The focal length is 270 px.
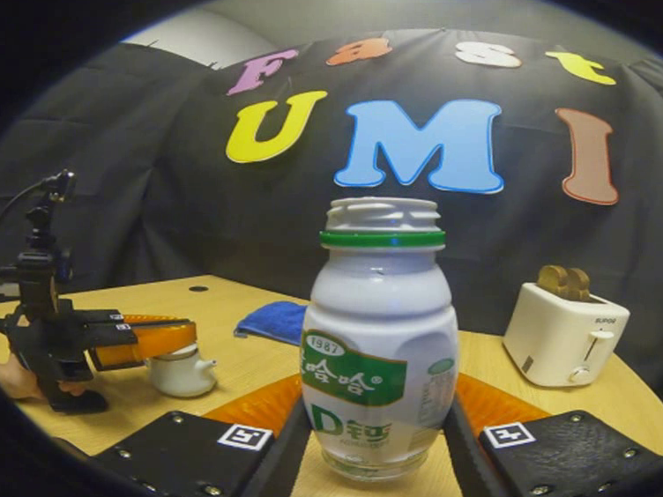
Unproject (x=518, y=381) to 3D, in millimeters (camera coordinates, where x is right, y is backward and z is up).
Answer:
(286, -280, -222)

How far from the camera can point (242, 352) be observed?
14.47 inches

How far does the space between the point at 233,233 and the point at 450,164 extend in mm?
602

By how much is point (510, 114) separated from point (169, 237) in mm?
1051

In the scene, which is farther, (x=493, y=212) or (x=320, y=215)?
(x=320, y=215)

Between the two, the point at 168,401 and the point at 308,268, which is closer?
the point at 168,401

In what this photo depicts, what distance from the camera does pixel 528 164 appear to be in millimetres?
400

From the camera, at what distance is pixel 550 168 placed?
375 mm

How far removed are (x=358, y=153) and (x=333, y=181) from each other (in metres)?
0.09

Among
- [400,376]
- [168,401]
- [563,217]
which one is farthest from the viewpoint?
[563,217]

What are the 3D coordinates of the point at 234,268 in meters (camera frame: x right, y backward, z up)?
(-0.288, -0.748, -0.058)

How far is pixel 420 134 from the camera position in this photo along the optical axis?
498 millimetres

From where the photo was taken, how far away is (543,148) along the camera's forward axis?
1.236 feet

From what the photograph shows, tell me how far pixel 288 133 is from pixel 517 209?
0.58 metres

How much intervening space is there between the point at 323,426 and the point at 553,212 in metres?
0.56

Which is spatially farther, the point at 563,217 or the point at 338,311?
the point at 563,217

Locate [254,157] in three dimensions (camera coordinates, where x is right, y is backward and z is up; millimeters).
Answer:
(-225, -699, 303)

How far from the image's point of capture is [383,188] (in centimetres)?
54.1

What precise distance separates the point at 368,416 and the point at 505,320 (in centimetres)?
50.8

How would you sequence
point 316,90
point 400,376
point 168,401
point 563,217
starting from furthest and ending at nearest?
point 316,90 > point 563,217 > point 168,401 > point 400,376

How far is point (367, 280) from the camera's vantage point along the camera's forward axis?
8.2 centimetres

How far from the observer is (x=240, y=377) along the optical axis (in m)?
0.29

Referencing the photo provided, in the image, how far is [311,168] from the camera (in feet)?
2.01
